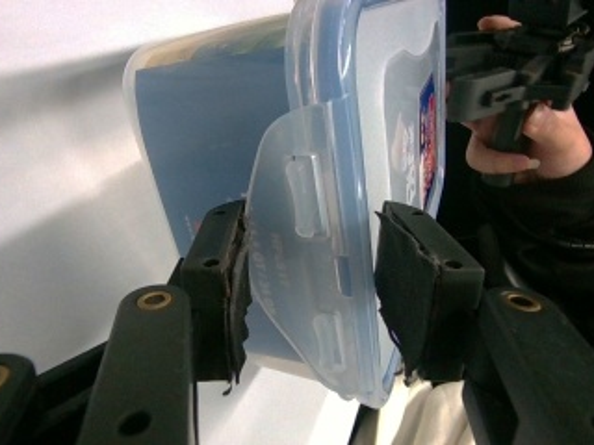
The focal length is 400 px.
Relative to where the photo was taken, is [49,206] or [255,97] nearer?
[255,97]

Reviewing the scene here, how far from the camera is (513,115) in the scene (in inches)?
11.39

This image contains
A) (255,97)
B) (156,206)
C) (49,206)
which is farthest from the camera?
(156,206)

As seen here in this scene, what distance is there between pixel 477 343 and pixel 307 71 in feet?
0.210

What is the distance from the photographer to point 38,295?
0.113 m

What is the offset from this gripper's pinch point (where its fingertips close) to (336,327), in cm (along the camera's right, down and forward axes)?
(0.7, 2.2, 0.0)

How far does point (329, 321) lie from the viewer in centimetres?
11.5

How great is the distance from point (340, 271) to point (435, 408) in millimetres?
236

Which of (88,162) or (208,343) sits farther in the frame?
(88,162)

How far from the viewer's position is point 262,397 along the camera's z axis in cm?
16.6

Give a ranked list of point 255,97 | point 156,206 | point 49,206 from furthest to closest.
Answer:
1. point 156,206
2. point 49,206
3. point 255,97

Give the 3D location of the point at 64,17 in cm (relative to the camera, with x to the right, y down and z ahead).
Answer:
(-9.1, -8.0, 15.2)

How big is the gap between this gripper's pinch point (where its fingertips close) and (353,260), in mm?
15

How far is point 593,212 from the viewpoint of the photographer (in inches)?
14.02

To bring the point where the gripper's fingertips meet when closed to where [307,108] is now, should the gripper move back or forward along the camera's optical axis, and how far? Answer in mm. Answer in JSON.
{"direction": "back", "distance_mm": 24}

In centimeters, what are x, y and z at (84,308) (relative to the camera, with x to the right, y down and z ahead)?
(-6.6, 2.7, 12.2)

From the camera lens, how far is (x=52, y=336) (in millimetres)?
113

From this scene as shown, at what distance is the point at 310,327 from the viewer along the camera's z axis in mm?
121

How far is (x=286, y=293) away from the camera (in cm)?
12.0

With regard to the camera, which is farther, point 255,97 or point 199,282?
point 255,97

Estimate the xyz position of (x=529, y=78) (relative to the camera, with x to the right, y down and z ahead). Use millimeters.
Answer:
(131, -81, 233)

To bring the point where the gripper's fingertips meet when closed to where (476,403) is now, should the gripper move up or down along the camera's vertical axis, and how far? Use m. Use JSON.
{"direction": "down", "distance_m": 0.024}

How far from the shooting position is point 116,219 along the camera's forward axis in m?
0.141

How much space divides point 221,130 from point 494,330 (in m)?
0.083

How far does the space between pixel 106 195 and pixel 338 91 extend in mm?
96

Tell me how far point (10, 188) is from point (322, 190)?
95 mm
